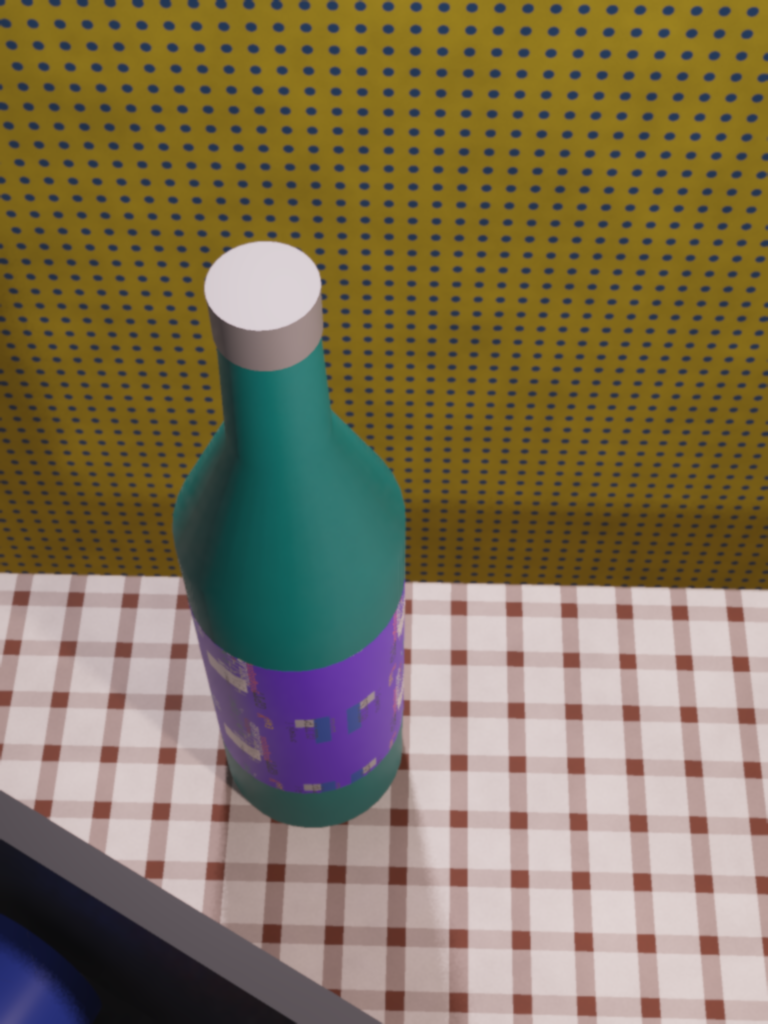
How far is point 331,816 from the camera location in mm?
610

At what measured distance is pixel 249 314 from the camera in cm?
37.8

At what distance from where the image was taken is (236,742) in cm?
56.9

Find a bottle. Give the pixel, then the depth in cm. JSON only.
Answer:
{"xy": [293, 558], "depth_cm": 44.7}

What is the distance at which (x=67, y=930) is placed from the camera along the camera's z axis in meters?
0.513

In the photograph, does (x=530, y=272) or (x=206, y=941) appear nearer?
(x=206, y=941)

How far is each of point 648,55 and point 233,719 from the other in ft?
1.441

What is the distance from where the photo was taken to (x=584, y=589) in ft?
2.225

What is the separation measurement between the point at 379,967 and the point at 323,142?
1.528 feet

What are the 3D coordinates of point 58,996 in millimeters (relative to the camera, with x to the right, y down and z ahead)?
(-110, 164, 498)

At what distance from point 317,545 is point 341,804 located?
189mm

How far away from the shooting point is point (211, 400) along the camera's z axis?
1052 millimetres

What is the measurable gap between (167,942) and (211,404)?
66.6cm

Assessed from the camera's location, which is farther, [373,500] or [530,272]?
[530,272]

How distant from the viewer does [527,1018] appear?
0.577 metres

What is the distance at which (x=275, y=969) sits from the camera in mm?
420

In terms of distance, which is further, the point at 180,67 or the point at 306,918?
the point at 180,67

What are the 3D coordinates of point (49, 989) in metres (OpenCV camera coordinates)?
(-0.113, 0.161, 0.497)
